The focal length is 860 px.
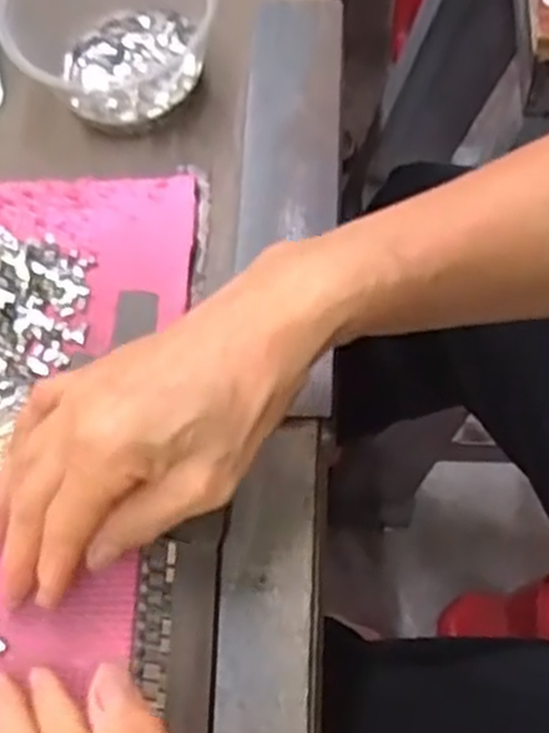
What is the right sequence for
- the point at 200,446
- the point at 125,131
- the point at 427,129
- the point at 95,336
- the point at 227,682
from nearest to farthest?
the point at 200,446 → the point at 227,682 → the point at 95,336 → the point at 125,131 → the point at 427,129

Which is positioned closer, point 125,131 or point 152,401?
point 152,401

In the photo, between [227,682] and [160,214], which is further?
[160,214]

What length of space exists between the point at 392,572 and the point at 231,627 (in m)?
0.75

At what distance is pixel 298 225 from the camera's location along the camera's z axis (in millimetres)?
437

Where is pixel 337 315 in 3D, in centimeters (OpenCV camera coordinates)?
(2.2, -1.7, 30.7)

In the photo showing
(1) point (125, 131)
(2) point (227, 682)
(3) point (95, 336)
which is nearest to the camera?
(2) point (227, 682)

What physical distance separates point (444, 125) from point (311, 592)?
2.504 ft

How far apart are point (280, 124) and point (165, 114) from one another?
0.197 ft

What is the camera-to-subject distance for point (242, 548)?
372 mm

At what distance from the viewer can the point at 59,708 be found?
0.31m

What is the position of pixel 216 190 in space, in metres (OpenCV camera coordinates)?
(-0.029, -0.088, 0.461)

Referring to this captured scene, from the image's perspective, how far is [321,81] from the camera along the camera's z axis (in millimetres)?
476

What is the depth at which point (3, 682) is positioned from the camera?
0.33 meters

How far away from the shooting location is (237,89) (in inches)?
19.07

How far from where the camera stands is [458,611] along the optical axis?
3.188 ft

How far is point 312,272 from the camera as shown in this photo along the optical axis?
1.030 ft

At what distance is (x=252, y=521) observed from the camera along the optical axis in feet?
1.23

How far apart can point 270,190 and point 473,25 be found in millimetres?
491

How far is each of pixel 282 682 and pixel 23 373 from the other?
183mm

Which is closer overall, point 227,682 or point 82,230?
point 227,682

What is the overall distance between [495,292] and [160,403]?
0.14 metres

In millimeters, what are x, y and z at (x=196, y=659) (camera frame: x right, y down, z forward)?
(-31, 119, 337)
